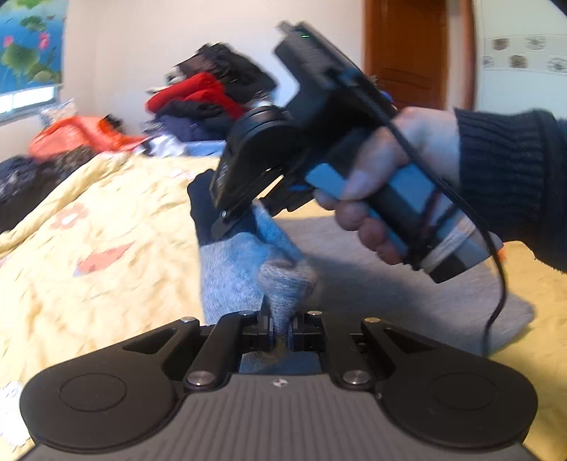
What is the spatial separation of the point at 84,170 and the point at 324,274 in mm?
595

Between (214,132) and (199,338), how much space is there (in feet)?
5.371

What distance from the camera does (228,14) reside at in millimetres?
1685

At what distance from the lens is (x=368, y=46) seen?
71.24 inches

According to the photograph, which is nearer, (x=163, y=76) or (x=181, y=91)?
(x=181, y=91)

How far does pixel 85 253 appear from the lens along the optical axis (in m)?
0.297

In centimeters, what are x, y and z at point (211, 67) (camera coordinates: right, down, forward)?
(-47.0, -116.4, 152.2)

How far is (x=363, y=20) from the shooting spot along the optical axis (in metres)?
1.698

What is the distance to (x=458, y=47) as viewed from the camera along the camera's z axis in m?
1.617

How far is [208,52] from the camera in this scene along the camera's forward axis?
1550 millimetres

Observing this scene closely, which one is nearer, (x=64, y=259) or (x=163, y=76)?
(x=64, y=259)

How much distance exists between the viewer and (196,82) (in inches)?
55.30

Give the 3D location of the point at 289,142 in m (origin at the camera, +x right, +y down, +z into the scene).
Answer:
(0.006, -0.056, 0.153)

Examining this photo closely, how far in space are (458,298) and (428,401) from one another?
0.257 m

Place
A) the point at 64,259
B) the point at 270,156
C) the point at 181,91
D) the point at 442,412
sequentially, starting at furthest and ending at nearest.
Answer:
the point at 181,91 → the point at 64,259 → the point at 270,156 → the point at 442,412

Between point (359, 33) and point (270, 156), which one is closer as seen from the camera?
point (270, 156)

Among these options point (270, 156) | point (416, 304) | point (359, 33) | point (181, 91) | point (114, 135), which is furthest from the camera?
point (359, 33)

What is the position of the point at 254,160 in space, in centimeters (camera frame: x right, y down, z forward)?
(-1.5, -4.6, 15.8)

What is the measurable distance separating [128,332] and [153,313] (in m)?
0.032

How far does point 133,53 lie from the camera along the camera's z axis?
70.86 inches

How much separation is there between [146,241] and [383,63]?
8.091 ft

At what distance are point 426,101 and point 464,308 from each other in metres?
2.569

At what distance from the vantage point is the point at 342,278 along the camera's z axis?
0.279 metres
